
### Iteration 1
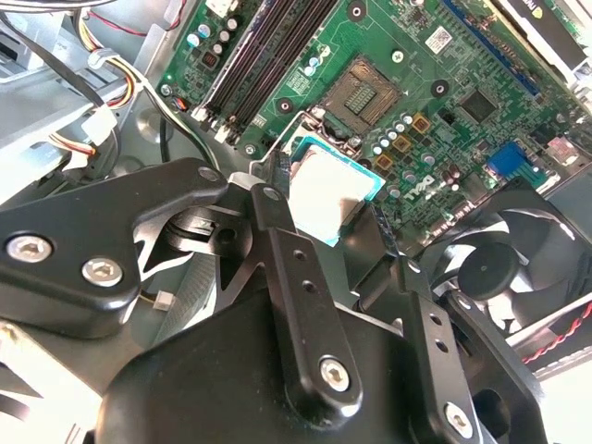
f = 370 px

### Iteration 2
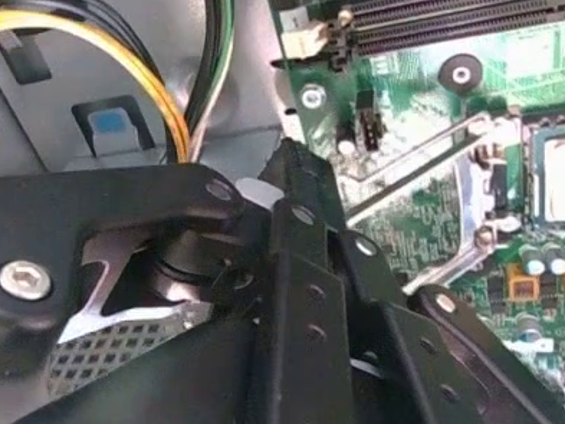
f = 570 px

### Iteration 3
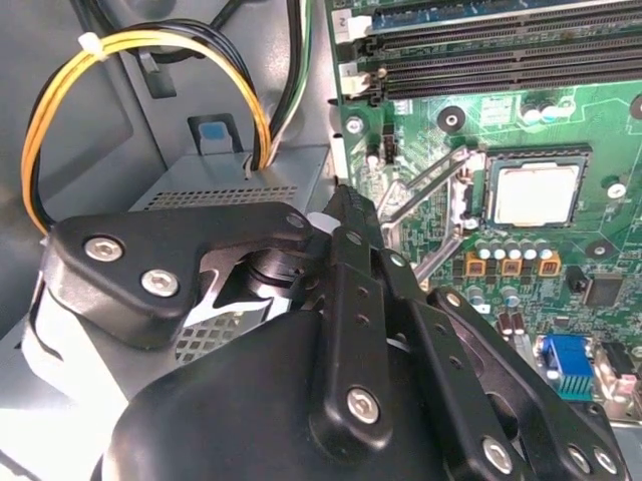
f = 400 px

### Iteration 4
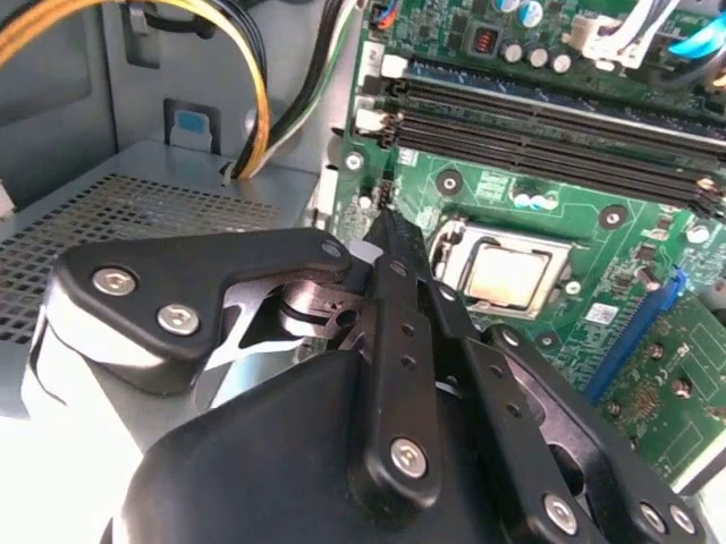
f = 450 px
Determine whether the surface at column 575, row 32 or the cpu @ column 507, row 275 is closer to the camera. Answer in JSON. {"answer": "surface at column 575, row 32"}
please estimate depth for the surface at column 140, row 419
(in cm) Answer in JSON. {"answer_cm": 6.9}
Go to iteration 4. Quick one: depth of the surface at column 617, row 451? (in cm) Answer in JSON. {"answer_cm": 9.6}
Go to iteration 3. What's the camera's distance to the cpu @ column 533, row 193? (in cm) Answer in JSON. {"answer_cm": 18.2}
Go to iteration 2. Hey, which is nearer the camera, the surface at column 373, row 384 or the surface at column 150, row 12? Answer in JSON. {"answer": "surface at column 373, row 384"}
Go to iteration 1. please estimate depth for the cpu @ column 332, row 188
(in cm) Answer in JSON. {"answer_cm": 15.7}
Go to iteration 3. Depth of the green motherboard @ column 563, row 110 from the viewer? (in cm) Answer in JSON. {"answer_cm": 16.4}
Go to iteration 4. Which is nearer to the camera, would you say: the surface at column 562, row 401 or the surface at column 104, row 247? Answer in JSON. {"answer": "surface at column 104, row 247"}
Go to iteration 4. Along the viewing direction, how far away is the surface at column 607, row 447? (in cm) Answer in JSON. {"answer_cm": 9.5}
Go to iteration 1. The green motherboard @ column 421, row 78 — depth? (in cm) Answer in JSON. {"answer_cm": 24.2}
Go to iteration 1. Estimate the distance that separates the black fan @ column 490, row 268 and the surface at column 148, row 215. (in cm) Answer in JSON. {"answer_cm": 18.7}
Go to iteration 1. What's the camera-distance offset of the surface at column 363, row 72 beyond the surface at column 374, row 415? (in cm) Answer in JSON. {"answer_cm": 17.3}
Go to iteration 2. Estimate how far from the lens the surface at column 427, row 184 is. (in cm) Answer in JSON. {"answer_cm": 19.1}
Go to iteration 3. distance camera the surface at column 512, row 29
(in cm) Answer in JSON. {"answer_cm": 14.6}
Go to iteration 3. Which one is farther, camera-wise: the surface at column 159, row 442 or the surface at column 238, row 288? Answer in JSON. {"answer": "surface at column 238, row 288"}
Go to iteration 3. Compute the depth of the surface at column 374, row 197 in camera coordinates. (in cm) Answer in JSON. {"answer_cm": 20.9}
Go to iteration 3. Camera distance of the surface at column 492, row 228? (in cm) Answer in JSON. {"answer_cm": 20.2}
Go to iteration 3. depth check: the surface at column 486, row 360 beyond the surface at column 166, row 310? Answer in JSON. {"answer": true}
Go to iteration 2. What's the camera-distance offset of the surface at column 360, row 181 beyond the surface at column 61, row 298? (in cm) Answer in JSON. {"answer_cm": 11.8}
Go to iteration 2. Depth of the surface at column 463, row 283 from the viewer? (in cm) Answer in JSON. {"answer_cm": 21.5}
